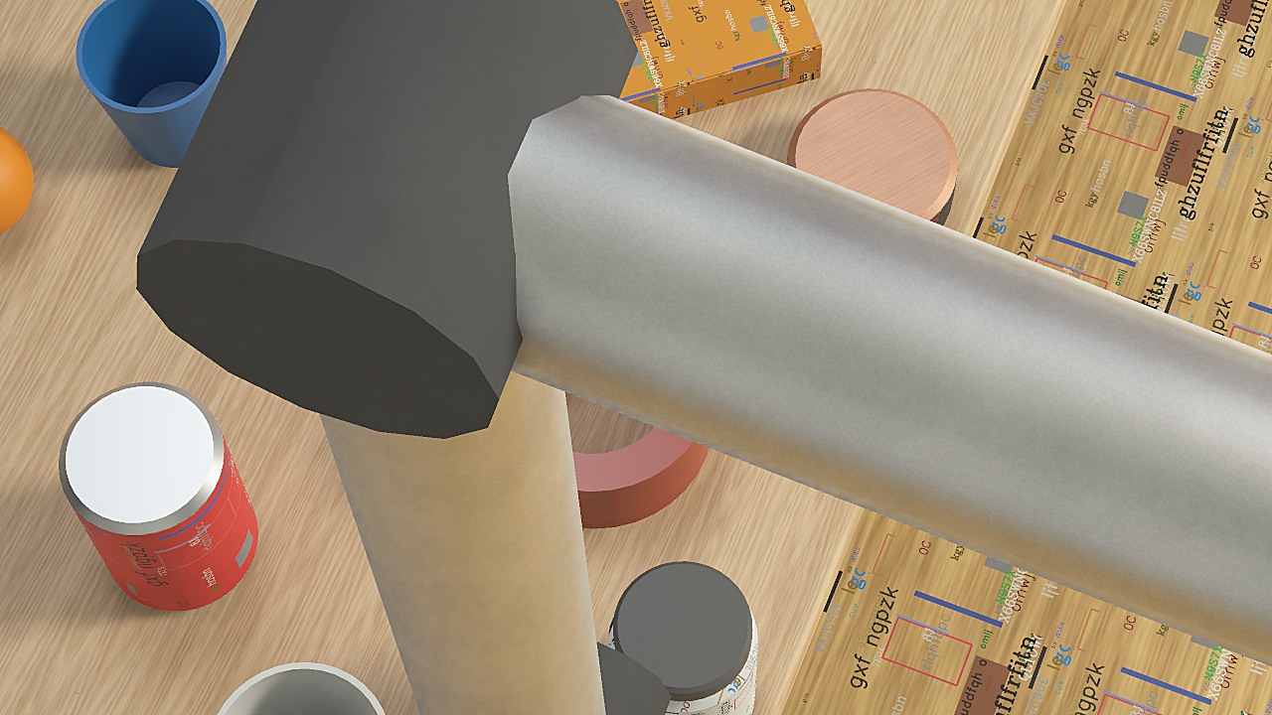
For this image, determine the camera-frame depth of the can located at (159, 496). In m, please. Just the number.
1.19
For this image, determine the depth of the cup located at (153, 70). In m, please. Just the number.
1.39
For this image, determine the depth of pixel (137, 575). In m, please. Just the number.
1.23
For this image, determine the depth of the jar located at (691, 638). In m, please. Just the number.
1.16
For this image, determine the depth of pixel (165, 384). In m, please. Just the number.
1.21
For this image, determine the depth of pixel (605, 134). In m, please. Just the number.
0.59
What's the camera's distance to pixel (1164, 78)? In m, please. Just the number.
2.39
